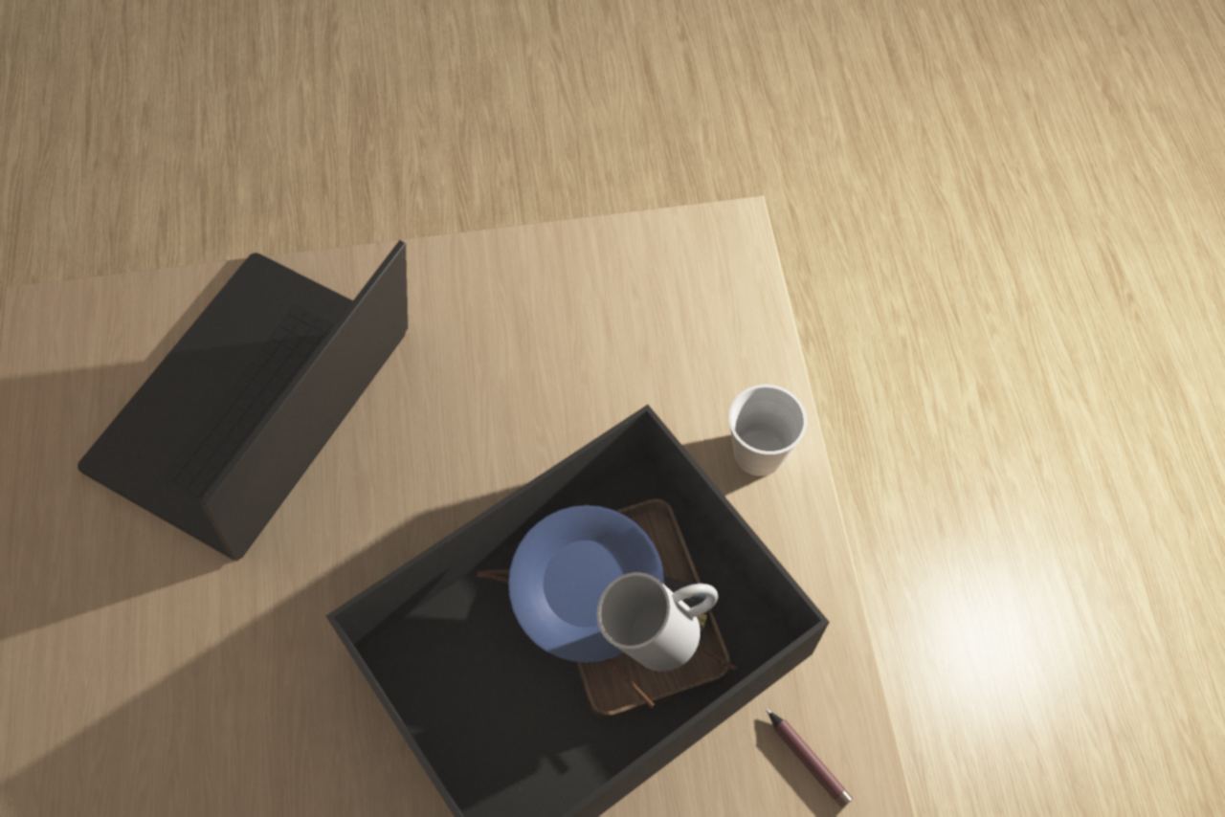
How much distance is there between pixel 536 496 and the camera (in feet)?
4.25

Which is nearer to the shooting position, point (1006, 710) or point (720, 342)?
point (720, 342)

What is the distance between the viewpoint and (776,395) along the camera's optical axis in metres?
1.36

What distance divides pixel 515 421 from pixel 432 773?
445 millimetres

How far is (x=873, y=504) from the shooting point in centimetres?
207.5

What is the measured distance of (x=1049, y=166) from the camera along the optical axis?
2.40 metres

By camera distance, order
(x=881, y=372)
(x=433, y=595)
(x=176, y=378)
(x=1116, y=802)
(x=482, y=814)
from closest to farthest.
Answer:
(x=482, y=814), (x=433, y=595), (x=176, y=378), (x=1116, y=802), (x=881, y=372)

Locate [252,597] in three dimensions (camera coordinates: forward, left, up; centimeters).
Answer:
(133.7, 39.8, -20.9)

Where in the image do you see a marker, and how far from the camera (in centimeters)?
(810, 760), 123.9 centimeters

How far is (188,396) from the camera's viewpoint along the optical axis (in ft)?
4.71

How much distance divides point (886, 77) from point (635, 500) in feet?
4.82

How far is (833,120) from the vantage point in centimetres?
245.2

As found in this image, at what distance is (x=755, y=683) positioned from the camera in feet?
3.94

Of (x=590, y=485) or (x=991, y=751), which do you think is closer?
(x=590, y=485)

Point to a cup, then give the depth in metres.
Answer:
(766,428), 1.415 metres

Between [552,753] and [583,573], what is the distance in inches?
7.39

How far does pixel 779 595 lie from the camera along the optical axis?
1.27 metres

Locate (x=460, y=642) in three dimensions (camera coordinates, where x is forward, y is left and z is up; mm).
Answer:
(1310, 164, -253)

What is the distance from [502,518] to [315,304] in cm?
40.7
